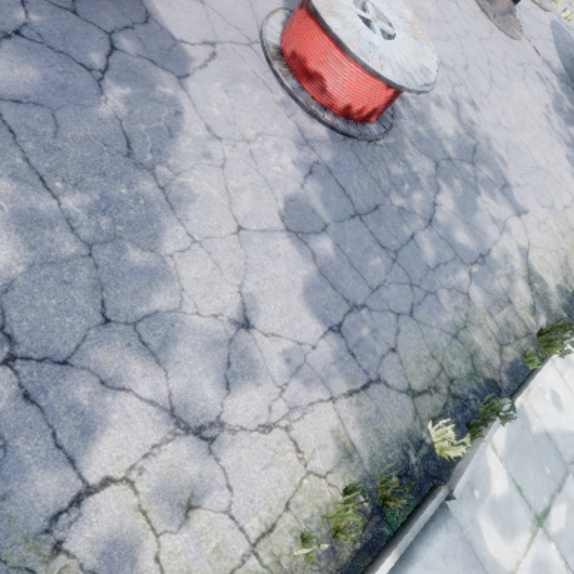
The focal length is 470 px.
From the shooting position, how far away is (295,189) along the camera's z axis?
487 cm

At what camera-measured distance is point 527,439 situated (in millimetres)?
5032

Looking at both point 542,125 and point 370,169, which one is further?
point 542,125

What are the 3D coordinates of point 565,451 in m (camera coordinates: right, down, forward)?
(3.28, 1.94, 5.30)

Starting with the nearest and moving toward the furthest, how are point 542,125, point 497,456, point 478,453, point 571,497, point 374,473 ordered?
point 374,473, point 478,453, point 497,456, point 571,497, point 542,125

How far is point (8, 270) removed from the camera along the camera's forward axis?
3125mm

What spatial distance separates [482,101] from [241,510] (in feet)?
27.3

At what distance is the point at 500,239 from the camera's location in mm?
6692

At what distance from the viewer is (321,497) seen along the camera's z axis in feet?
11.5

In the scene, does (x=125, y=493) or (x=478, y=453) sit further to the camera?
(x=478, y=453)

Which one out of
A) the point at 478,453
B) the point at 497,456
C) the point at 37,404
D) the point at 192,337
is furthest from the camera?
the point at 497,456

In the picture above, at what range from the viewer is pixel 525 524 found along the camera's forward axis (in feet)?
14.6

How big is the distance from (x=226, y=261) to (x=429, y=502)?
2618 mm

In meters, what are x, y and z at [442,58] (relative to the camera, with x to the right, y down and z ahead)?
(2.83, -4.11, 8.47)

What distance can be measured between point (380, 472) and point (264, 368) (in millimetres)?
1278

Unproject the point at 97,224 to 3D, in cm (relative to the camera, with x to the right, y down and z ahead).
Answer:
(-137, -45, 358)

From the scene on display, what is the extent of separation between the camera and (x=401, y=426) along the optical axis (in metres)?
4.20

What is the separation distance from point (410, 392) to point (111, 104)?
3.67m

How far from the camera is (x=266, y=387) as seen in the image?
3680mm

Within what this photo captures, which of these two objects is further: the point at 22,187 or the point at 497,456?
the point at 497,456

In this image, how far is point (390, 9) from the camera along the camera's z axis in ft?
19.4

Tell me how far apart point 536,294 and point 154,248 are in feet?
17.7

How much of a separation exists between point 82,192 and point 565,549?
5.57 m
